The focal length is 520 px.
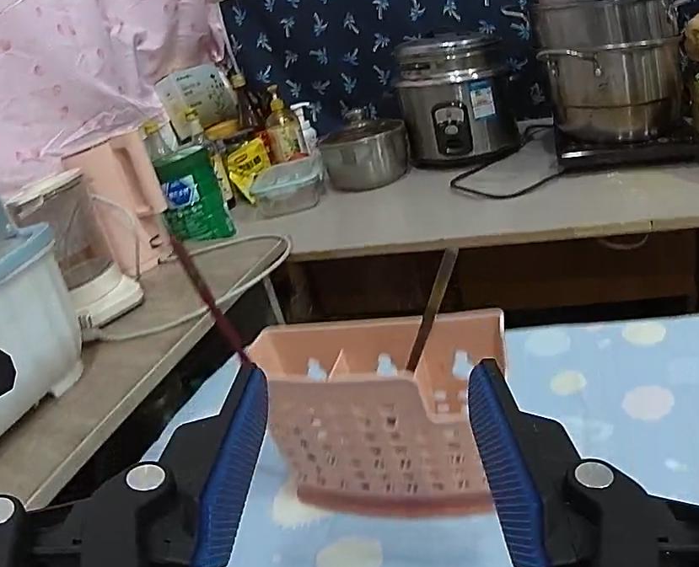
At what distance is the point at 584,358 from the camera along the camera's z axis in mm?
484

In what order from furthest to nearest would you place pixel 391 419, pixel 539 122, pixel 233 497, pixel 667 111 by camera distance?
pixel 539 122
pixel 667 111
pixel 391 419
pixel 233 497

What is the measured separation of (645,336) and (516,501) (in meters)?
0.485

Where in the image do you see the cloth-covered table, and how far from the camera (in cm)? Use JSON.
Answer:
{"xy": [685, 424], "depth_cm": 36.2}

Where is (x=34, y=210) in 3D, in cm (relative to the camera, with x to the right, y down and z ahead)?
(-45.3, -9.7, 64.7)

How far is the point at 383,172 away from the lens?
3.403ft

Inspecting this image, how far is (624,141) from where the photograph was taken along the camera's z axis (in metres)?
0.794

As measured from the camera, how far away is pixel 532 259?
31.67 inches

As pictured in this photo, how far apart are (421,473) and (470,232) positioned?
1.499 feet

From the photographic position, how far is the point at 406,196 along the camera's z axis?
948mm

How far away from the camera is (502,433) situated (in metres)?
0.093

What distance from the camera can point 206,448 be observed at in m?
0.089

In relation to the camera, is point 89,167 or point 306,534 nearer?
point 306,534

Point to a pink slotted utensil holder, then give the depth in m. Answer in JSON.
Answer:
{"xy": [386, 419], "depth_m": 0.341}

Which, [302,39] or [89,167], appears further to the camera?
[302,39]

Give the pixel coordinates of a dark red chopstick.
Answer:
(207, 297)

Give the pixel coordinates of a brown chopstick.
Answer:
[432, 310]

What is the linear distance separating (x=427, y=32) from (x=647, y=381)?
100.7cm

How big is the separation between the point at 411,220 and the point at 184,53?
2.676ft

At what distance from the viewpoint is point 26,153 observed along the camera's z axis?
2.573 ft

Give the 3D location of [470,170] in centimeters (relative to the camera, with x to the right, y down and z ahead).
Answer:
(24.0, -22.2, 100.0)
